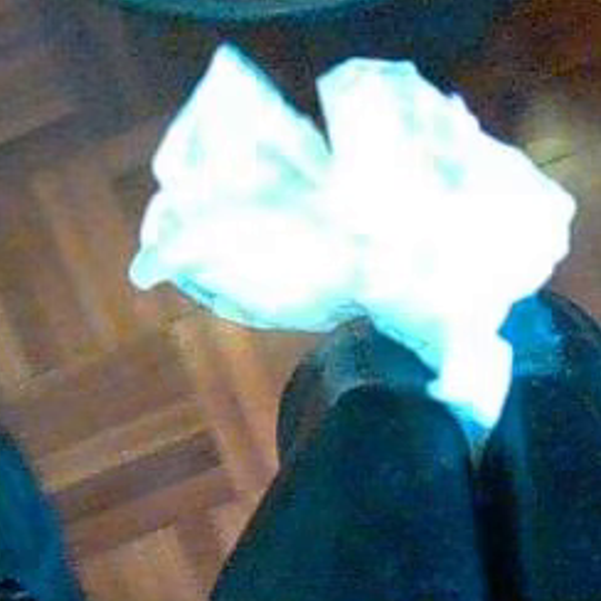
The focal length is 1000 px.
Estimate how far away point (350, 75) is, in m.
0.083
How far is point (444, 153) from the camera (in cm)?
7.9
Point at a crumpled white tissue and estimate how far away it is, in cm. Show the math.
Position in the image: (363, 225)
Opposite edges: (169, 128), (535, 293)
Span in the image = sqrt((535 - 169)^2 + (293 - 128)^2) = 401 px
Real span: about 3.3 cm
Depth = focal length * real span / span in the image = 1000 * 3.3 / 401 = 8.2 cm
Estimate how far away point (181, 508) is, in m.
0.649
